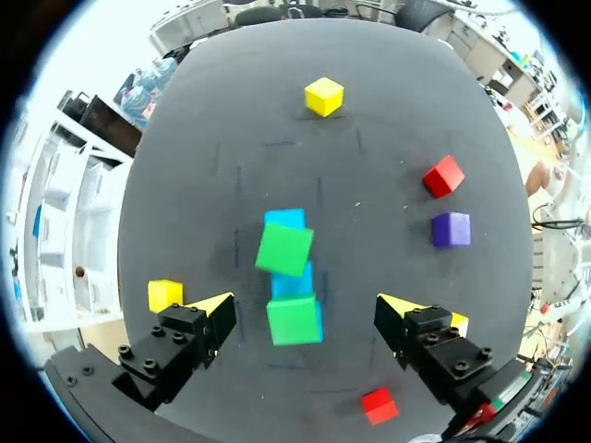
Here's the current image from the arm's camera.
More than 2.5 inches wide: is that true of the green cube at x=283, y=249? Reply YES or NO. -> NO
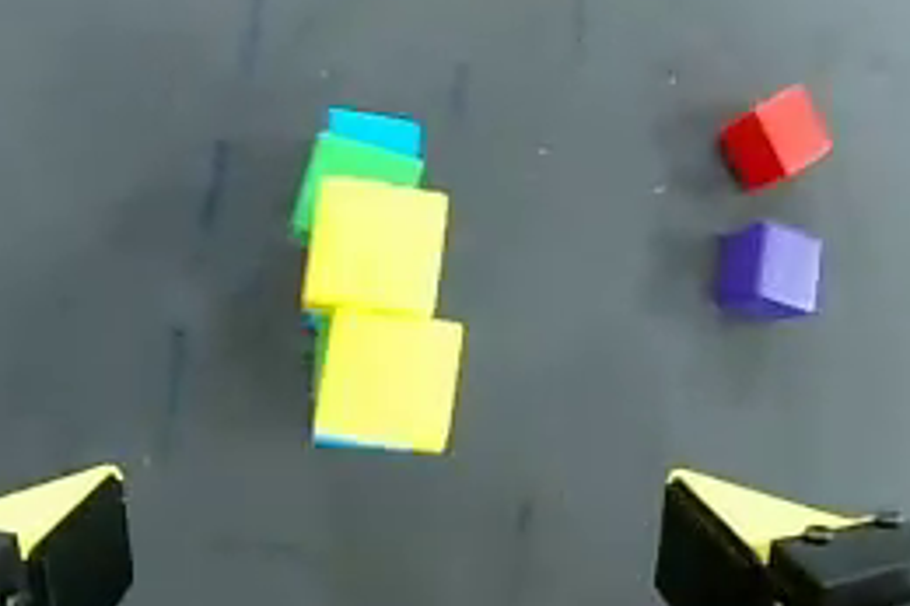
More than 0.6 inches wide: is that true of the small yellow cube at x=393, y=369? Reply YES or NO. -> YES
